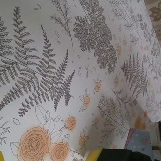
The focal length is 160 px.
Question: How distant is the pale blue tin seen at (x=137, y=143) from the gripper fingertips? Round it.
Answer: 27 centimetres

